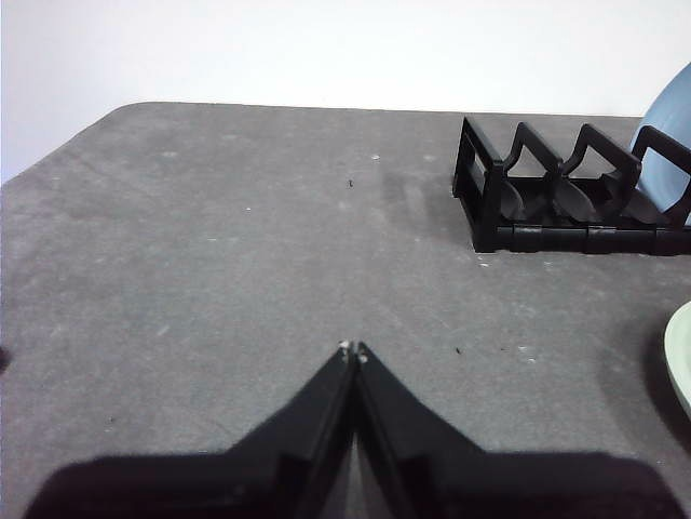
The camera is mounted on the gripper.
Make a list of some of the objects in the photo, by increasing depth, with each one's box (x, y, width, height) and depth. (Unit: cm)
- black dish rack: [452, 117, 239, 138]; 42.1 cm
- blue plate: [638, 63, 53, 148]; 47.1 cm

